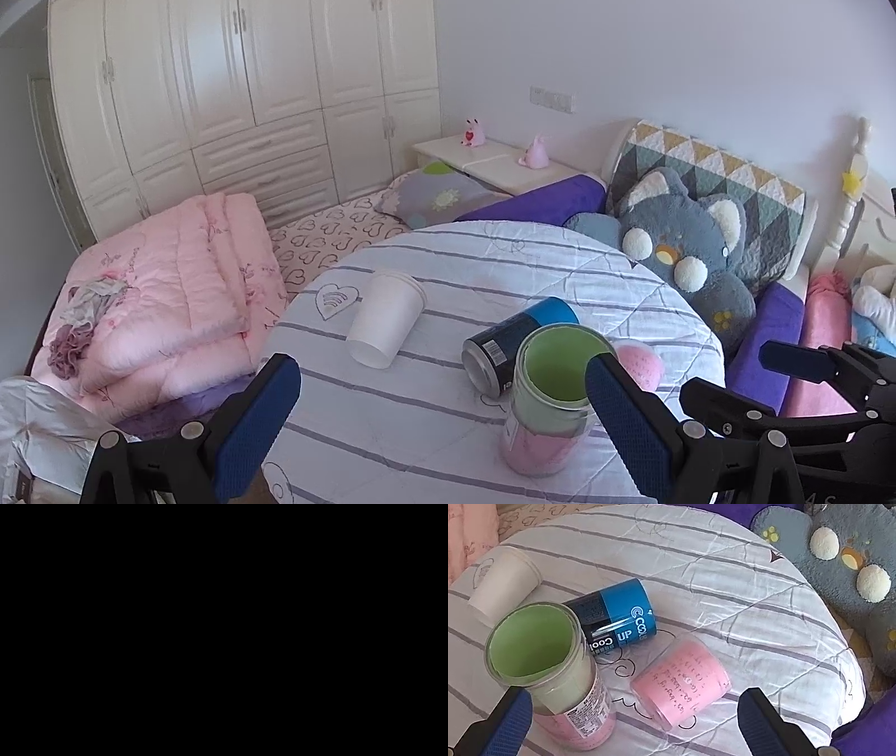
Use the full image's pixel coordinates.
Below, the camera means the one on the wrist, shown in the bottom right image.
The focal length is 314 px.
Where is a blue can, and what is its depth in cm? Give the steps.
Location: (615, 615)
Edges: (601, 590), (622, 648)
Span in pixels = sqrt((622 - 601)**2 + (648 - 590)**2) = 62 px
Real span ~ 6.3 cm
Depth = focal length * real span / span in pixels = 314 * 6.3 / 62 = 31.9 cm
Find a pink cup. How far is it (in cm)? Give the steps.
Location: (682, 681)
Edges: (657, 657), (703, 708)
Span in pixels = sqrt((703 - 657)**2 + (708 - 657)**2) = 69 px
Real span ~ 5.9 cm
Depth = focal length * real span / span in pixels = 314 * 5.9 / 69 = 26.8 cm
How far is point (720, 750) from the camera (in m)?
0.249
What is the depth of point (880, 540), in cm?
58.2
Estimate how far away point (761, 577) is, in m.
0.391
